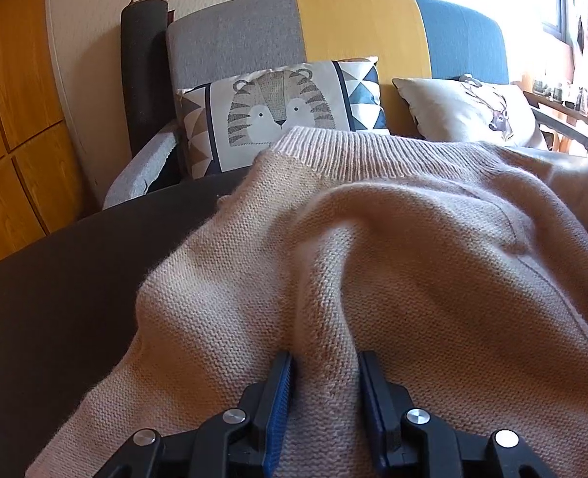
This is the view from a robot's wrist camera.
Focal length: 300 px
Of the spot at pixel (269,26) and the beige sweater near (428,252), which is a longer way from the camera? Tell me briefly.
The spot at pixel (269,26), by depth.
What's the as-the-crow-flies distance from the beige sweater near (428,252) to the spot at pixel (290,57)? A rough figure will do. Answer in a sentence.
I'd say 0.77 meters.
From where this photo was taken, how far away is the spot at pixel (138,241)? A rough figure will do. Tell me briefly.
Close to 0.24 meters.
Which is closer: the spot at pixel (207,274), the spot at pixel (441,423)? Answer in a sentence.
The spot at pixel (441,423) is closer.
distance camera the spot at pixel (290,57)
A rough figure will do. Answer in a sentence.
Its depth is about 0.71 meters.
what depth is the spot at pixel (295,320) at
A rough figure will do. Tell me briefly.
Maybe 0.12 meters.
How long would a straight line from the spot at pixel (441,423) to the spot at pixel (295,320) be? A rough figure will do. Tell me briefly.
Looks like 0.07 meters.
